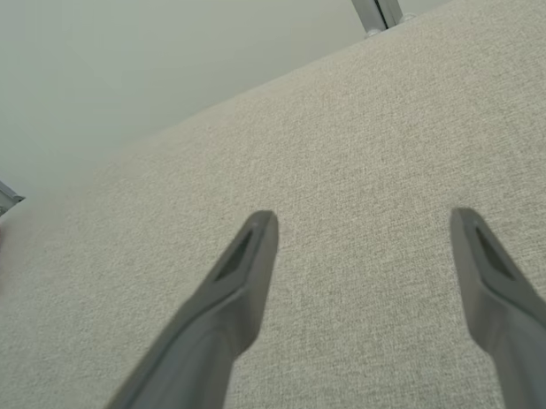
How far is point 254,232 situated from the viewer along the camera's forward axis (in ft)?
0.330

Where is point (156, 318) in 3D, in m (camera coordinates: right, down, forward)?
(-0.072, 0.072, 0.294)

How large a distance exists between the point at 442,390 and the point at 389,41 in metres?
0.332

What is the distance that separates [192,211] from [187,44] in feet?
1.953

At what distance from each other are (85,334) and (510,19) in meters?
0.389

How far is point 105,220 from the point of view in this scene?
433mm

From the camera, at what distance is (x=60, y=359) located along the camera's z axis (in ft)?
1.065

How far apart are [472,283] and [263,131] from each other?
1.042 feet

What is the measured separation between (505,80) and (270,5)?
606mm

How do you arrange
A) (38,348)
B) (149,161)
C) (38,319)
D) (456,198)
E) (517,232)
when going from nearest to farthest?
(517,232), (456,198), (38,348), (38,319), (149,161)

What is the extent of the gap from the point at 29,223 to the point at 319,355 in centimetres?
45.9

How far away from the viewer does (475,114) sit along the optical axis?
25.3 cm

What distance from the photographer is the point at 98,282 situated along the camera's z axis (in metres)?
0.362

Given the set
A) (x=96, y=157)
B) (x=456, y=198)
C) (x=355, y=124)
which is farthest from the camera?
(x=96, y=157)

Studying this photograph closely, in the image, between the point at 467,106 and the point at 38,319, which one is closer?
the point at 467,106

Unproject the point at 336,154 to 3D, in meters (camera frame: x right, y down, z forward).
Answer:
(0.045, -0.035, 0.302)

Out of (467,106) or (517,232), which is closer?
(517,232)

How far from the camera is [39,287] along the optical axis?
1.358ft

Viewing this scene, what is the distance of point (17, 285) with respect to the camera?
1.451 feet

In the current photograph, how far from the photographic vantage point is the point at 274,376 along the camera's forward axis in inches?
8.60

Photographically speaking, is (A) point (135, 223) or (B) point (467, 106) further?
(A) point (135, 223)

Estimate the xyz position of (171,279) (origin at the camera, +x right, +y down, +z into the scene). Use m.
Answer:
(-0.067, 0.050, 0.311)

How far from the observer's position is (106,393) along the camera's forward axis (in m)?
0.279
